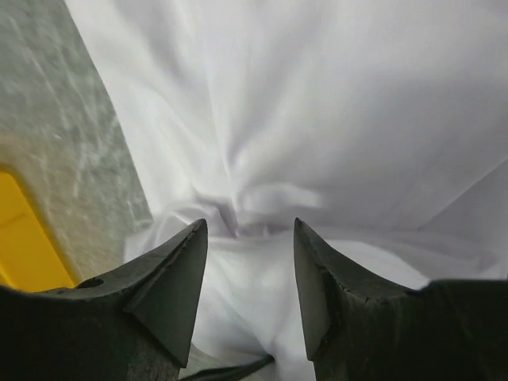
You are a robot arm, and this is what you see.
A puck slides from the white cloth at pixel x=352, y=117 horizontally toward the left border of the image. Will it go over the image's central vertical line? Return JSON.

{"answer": "yes"}

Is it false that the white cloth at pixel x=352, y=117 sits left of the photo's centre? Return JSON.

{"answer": "yes"}

